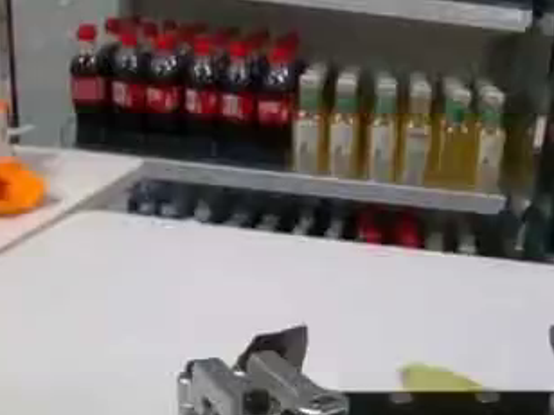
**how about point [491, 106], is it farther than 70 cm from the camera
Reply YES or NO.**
YES

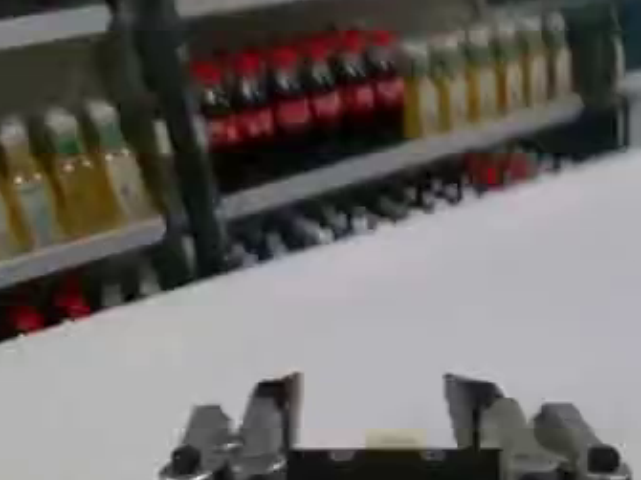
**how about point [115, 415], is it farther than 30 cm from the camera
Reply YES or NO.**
YES

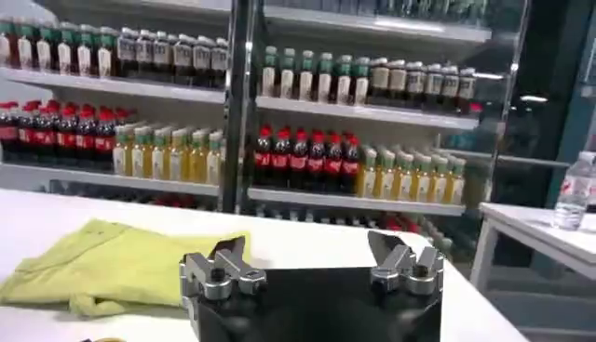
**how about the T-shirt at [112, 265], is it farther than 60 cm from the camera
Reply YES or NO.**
NO

